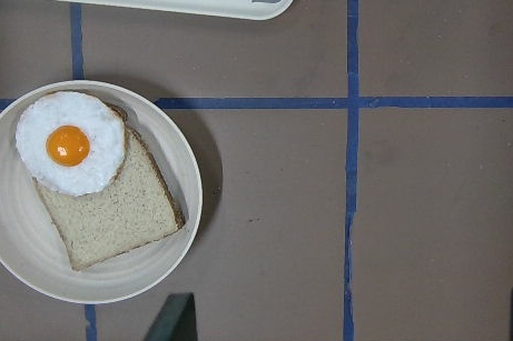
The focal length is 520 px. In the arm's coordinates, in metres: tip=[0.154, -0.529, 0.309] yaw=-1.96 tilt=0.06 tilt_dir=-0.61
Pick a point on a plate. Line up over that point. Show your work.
Plate: pixel (9, 259)
Where the gripper would land: (321, 161)
Error right in the picture ~ -0.276 m
Error up in the picture ~ -0.078 m
Picture right, in the arm's axes = (cos(yaw), sin(yaw)) = (cos(-1.96), sin(-1.96)) = (-0.379, -0.925)
Picture up, in the arm's axes = (-sin(yaw), cos(yaw)) = (0.925, -0.379)
Move = error right * picture right + error up * picture up = -0.276 * (-0.379, -0.925) + (-0.078) * (0.925, -0.379) = (0.032, 0.285) m
New position = tip + move = (0.154, -0.529) + (0.032, 0.285) = (0.186, -0.244) m
Distance to move = sqrt(0.032**2 + 0.285**2) = 0.287 m
Lined up before moving (within 0.02 m)? 0.287 >= 0.02, so no
